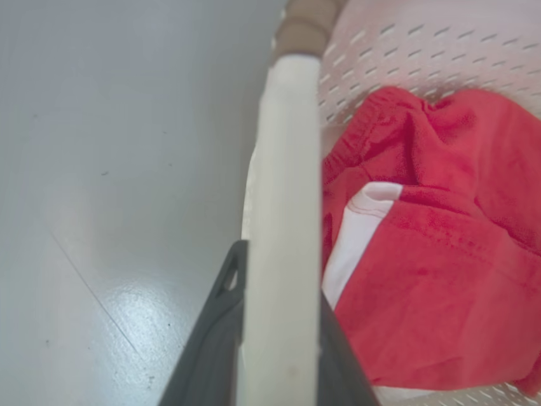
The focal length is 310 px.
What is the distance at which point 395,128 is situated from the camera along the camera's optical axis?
160mm

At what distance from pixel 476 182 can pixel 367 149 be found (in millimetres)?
57

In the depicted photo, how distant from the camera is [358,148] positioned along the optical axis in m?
0.167

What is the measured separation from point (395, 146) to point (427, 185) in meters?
0.026

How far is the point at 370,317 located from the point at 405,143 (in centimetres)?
9.1

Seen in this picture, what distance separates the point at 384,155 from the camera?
6.33 inches

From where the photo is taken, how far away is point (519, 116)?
164mm

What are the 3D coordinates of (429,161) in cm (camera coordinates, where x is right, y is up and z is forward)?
(7.9, 2.1, 15.2)

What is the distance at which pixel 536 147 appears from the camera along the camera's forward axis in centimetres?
16.7

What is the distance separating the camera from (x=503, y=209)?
0.551ft

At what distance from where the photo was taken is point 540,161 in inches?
6.59

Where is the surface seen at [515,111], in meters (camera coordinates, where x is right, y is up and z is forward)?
(0.133, 0.050, 0.163)

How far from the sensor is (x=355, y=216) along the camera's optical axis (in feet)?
0.502

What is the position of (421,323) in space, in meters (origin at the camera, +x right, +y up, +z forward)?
(0.076, -0.061, 0.153)

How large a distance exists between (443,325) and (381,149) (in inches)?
3.72

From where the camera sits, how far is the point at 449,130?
0.159 metres
